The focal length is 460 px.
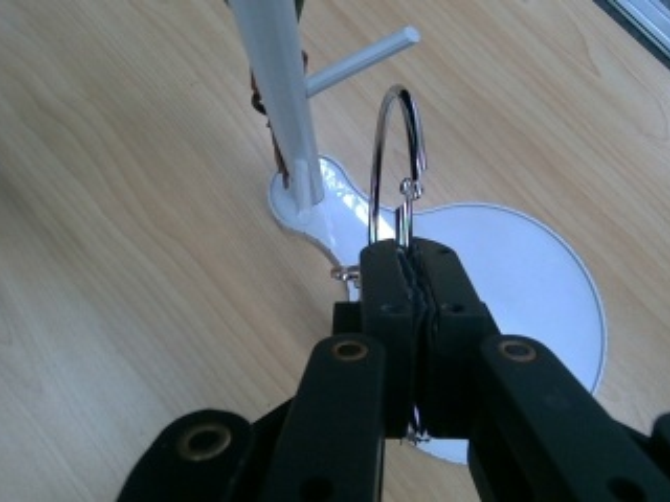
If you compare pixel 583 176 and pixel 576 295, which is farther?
pixel 583 176

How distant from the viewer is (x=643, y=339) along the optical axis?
294 millimetres

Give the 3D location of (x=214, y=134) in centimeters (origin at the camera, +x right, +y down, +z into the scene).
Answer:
(-8.8, -8.6, 34.3)

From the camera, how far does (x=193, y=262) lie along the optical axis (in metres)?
0.323

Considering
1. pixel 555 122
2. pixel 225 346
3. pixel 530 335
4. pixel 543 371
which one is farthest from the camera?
pixel 555 122

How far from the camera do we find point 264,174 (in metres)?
0.334

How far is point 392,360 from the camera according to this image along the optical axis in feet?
0.265

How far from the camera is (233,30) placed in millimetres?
361

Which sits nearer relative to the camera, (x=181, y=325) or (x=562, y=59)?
(x=181, y=325)

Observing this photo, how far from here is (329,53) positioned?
1.159ft

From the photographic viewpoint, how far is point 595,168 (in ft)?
1.054

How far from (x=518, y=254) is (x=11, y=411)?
0.349 meters

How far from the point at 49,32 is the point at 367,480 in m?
0.440

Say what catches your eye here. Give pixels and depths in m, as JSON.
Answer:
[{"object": "short peg", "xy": [359, 57], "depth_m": 0.180}]

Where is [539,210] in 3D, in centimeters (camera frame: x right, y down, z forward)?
(14.7, -2.9, 31.7)

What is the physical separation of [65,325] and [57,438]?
7.2 cm

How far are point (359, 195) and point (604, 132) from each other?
192 mm

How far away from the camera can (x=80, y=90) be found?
1.173 ft
